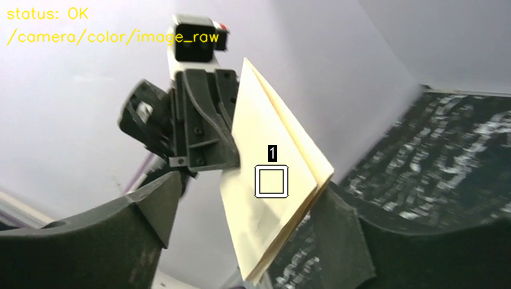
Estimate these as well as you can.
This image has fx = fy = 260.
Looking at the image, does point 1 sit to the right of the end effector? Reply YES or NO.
YES
